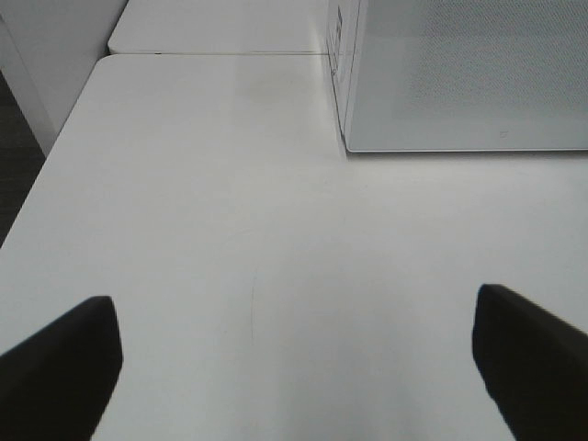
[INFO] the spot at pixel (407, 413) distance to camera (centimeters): 34.4
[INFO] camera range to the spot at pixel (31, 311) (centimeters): 39.7
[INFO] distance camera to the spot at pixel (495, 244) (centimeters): 45.5
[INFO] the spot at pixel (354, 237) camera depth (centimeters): 45.9
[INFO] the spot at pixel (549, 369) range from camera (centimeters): 9.0
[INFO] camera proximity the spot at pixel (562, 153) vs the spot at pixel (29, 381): spot at pixel (29, 381)
